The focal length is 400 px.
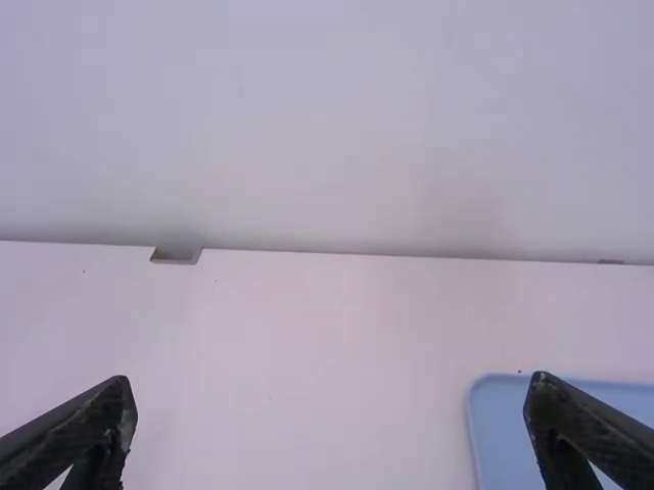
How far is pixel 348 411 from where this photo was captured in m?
0.375

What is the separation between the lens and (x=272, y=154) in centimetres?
46.8

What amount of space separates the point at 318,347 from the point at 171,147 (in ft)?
0.948

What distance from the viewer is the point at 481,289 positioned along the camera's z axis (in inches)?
18.98

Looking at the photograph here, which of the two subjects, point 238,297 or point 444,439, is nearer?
point 444,439

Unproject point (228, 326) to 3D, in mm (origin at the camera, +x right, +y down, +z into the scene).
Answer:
(-112, 86, 449)

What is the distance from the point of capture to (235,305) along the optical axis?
0.470m

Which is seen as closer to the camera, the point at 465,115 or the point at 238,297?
the point at 465,115

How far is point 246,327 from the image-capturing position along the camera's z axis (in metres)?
0.448

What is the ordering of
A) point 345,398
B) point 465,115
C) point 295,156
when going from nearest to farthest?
point 345,398 → point 465,115 → point 295,156

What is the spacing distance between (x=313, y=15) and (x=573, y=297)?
422 millimetres

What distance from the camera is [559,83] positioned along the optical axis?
390mm

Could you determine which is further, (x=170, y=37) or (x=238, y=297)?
(x=238, y=297)

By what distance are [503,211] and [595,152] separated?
114 millimetres

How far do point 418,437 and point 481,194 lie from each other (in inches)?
11.25

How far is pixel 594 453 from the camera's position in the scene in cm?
7.0

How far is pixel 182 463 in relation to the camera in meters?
0.343

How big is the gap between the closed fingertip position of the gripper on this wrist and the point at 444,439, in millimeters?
310

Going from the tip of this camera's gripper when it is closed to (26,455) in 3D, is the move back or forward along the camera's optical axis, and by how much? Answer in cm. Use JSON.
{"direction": "back", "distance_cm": 3.2}

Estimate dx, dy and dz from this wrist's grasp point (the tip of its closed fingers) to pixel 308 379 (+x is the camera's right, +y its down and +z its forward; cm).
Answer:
(-2.1, 9.5, 30.5)

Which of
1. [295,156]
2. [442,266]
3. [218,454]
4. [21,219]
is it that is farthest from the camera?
[21,219]

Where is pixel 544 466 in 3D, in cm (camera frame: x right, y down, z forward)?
(4.7, 4.7, 8.6)

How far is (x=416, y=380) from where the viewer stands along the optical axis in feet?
1.303

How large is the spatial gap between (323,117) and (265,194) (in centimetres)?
12.7

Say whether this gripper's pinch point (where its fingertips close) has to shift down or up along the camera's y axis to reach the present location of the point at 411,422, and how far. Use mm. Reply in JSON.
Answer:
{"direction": "down", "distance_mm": 124}

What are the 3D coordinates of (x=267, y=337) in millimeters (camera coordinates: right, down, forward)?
(-67, 96, 438)

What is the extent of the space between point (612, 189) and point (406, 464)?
387 millimetres
